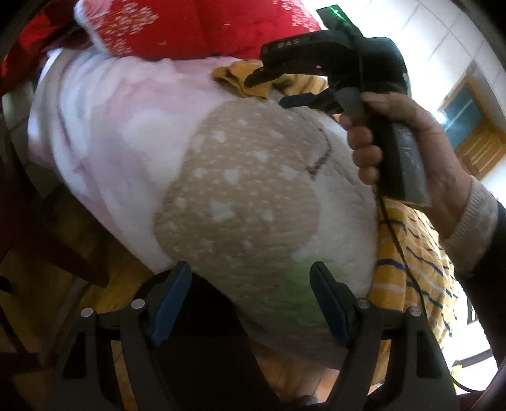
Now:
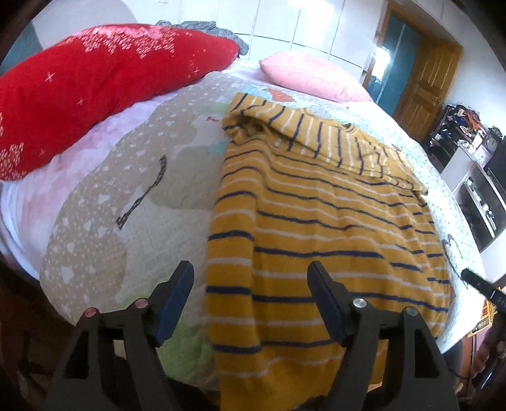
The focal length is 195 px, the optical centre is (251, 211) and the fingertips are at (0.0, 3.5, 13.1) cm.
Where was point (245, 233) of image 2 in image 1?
[405, 228]
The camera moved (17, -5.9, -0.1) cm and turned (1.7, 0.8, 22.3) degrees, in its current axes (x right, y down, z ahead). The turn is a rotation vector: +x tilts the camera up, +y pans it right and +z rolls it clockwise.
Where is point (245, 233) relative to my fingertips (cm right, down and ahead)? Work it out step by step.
Match in image 1: (405, 228)
Lens distortion: too large to triangulate
Depth ≈ 15.8 cm
Right of the camera = (x − centre x) × depth ÷ focal length = (245 − 251) × 15.8 ÷ 195 = -0.5 cm
Down from the camera = (y − centre y) × depth ÷ focal length = (233 − 211) × 15.8 ÷ 195 = 1.8 cm
Offset = (right, down, depth) − fingertips = (-0.5, 1.8, 15.8) − (0.0, 3.5, 13.1) = (-0.5, -1.7, 2.7) cm
Between the fingers? no
